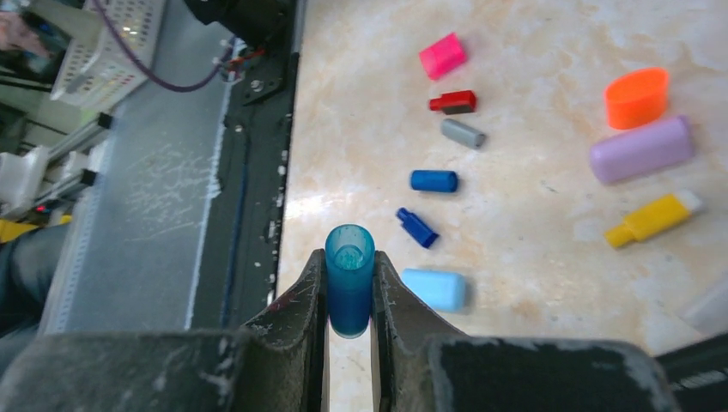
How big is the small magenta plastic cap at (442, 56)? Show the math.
Actual size ~ 3.1 cm
Endpoints: (424, 68), (461, 45)
Size in the image = sqrt((461 - 424)**2 + (68 - 45)**2) = 44 px
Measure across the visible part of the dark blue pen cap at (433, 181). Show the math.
Actual size ~ 3.3 cm
Endpoints: (410, 180), (457, 182)
Size in the image = sqrt((457 - 410)**2 + (182 - 180)**2) = 47 px
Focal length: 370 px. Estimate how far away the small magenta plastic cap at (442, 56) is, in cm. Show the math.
Depth = focal length * actual size / size in the image = 370 * 3.1 / 44 = 26.1 cm
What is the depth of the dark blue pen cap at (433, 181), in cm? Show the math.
Depth = focal length * actual size / size in the image = 370 * 3.3 / 47 = 26.0 cm
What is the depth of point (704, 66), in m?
0.19
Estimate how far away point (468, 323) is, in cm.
22.5
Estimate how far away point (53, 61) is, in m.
2.55
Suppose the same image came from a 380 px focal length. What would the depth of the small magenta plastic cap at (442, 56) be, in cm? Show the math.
Depth = focal length * actual size / size in the image = 380 * 3.1 / 44 = 26.8 cm
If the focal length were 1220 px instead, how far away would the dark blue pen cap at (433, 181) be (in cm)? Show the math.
Depth = focal length * actual size / size in the image = 1220 * 3.3 / 47 = 85.7 cm
